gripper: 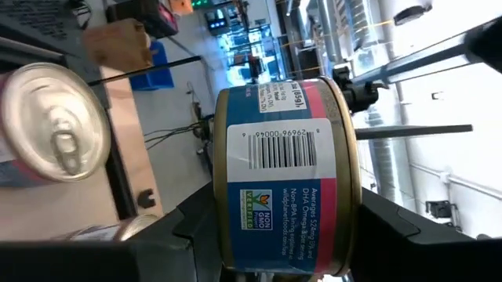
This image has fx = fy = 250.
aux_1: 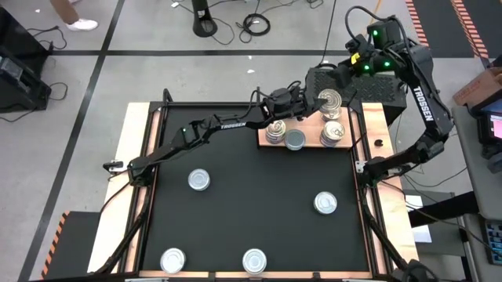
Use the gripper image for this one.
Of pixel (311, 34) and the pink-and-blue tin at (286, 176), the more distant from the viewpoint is pixel (311, 34).
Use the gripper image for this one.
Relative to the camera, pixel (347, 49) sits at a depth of 13.9 feet.
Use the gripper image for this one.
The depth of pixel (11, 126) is 0.5 feet.
